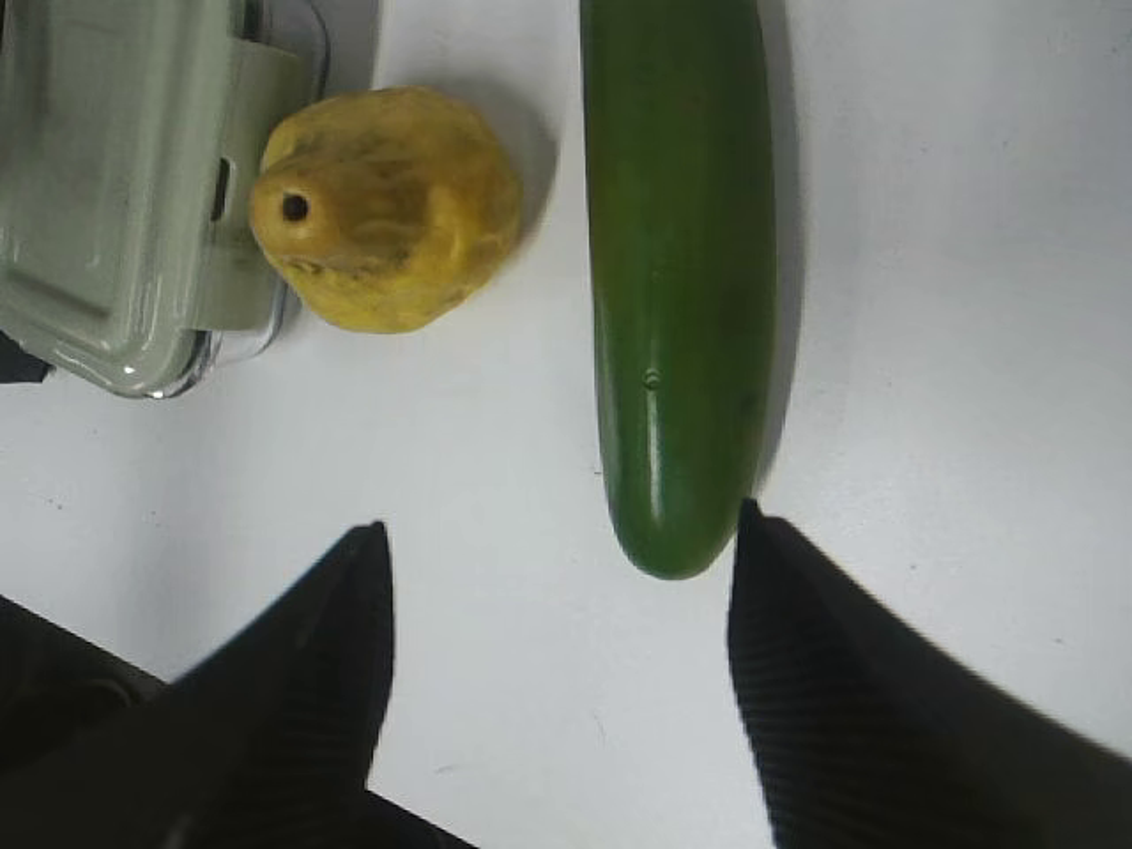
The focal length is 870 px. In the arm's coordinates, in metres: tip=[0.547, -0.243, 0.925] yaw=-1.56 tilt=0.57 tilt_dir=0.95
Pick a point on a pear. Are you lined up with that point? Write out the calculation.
Pear: pixel (388, 211)
Spot straight below the gripper: (755, 453)
Offset right in the picture: about -0.080 m
Offset up in the picture: about 0.060 m
Picture right, in the arm's axes = (cos(yaw), sin(yaw)) = (cos(-1.56), sin(-1.56)) = (0.011, -1.000)
Picture up, in the arm's axes = (-sin(yaw), cos(yaw)) = (1.000, 0.011)
Move = offset right * picture right + offset up * picture up = -0.080 * (0.011, -1.000) + 0.060 * (1.000, 0.011) = (0.059, 0.081) m
Goal = tip + move = (0.547, -0.243) + (0.059, 0.081) = (0.606, -0.162) m
Length of the move = sqrt(0.059^2 + 0.081^2) = 0.100 m
Lined up (within 0.02 m)? 0.100 >= 0.02, so no
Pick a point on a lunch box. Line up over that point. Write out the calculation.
Lunch box: pixel (124, 179)
Spot straight below the gripper: (755, 453)
Offset right in the picture: about -0.178 m
Offset up in the picture: about 0.073 m
Picture right, in the arm's axes = (cos(yaw), sin(yaw)) = (cos(-1.56), sin(-1.56)) = (0.011, -1.000)
Picture up, in the arm's axes = (-sin(yaw), cos(yaw)) = (1.000, 0.011)
Move = offset right * picture right + offset up * picture up = -0.178 * (0.011, -1.000) + 0.073 * (1.000, 0.011) = (0.071, 0.179) m
Goal = tip + move = (0.547, -0.243) + (0.071, 0.179) = (0.618, -0.064) m
Length of the move = sqrt(0.071^2 + 0.179^2) = 0.193 m
Already lined up (within 0.02 m)? 0.193 >= 0.02, so no
